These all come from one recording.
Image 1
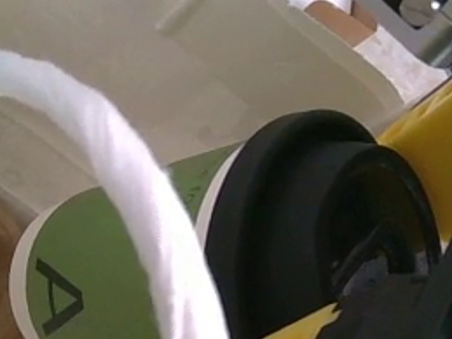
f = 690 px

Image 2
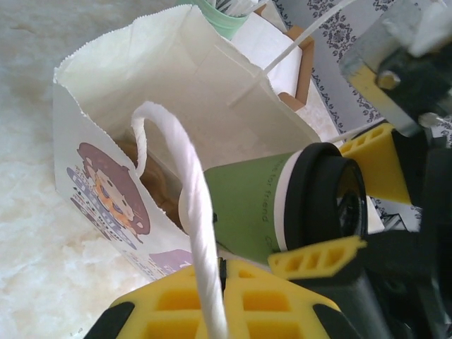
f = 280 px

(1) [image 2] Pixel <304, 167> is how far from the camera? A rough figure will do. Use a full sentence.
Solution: The distance from the camera to pixel <304, 167> is 0.15 m.
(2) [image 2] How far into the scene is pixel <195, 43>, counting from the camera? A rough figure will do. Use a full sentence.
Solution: The range from the camera to pixel <195, 43> is 0.21 m.
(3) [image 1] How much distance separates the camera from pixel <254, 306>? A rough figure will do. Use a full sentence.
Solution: Seen from the camera, pixel <254, 306> lies at a depth of 0.15 m.
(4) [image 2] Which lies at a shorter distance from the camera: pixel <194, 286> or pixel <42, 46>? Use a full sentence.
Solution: Measured from the camera, the closer of pixel <194, 286> and pixel <42, 46> is pixel <194, 286>.
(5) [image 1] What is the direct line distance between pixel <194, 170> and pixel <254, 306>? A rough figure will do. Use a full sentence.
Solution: Taking depth into account, pixel <194, 170> and pixel <254, 306> are 0.05 m apart.
